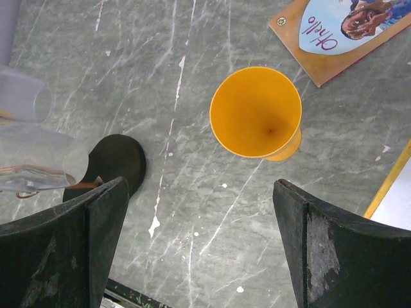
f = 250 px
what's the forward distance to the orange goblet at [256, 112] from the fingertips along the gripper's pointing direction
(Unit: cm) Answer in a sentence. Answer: Only counting the approach direction, the orange goblet at [256, 112] is forward of the fingertip plane by 14.3 centimetres.
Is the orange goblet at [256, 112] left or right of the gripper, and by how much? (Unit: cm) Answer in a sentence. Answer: To be in line with the orange goblet at [256, 112], the fingertips should slide 5.7 centimetres to the right.
